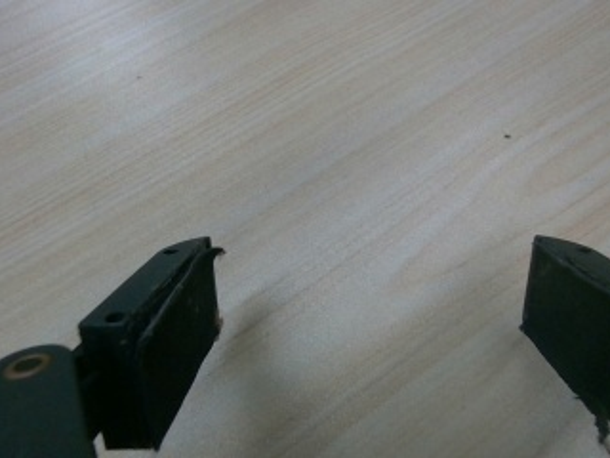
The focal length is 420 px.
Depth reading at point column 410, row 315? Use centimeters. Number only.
11.4
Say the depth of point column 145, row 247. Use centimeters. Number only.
13.3
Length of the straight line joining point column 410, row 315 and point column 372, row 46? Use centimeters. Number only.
10.3
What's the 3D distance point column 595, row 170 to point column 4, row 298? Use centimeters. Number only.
18.7
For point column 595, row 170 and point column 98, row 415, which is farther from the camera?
point column 595, row 170
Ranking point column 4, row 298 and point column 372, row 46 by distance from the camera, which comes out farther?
point column 372, row 46
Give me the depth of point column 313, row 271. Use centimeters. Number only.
12.3
